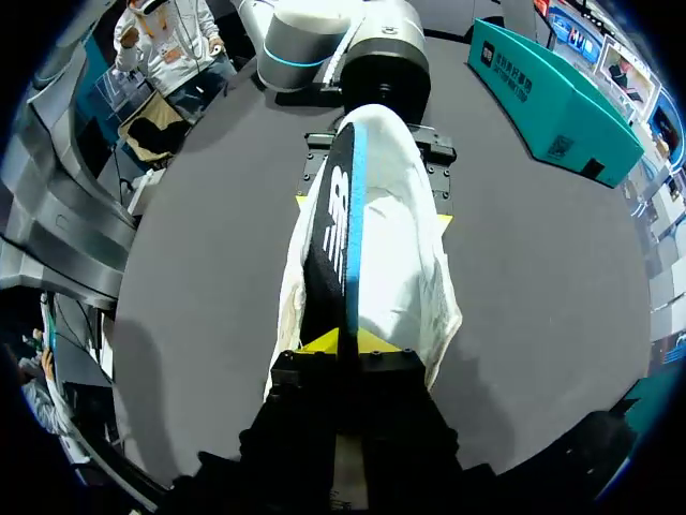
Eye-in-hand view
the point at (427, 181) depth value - 5in
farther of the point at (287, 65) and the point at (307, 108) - The point at (307, 108)
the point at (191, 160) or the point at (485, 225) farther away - The point at (191, 160)
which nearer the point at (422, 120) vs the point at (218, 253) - The point at (218, 253)
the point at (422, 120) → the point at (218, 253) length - 12in
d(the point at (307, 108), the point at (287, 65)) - 3in
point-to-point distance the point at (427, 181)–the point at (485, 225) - 5in
